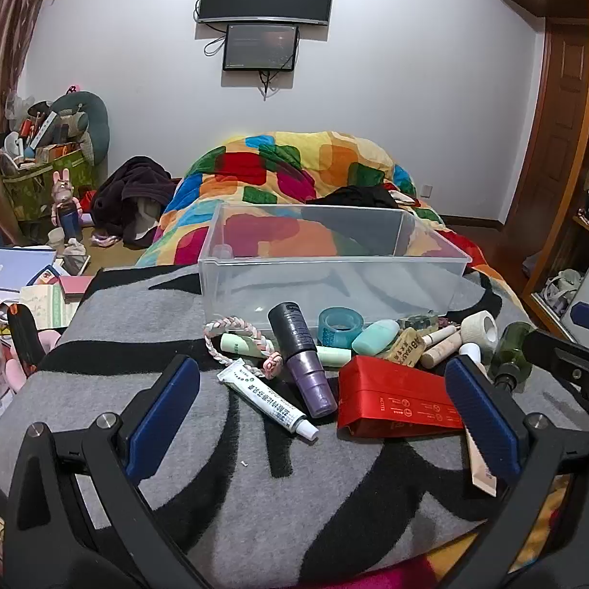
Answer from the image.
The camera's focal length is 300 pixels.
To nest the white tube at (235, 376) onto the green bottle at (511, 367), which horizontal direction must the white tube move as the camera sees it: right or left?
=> right
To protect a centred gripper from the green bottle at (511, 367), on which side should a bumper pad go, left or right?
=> right
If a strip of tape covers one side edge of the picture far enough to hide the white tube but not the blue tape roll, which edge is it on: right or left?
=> left
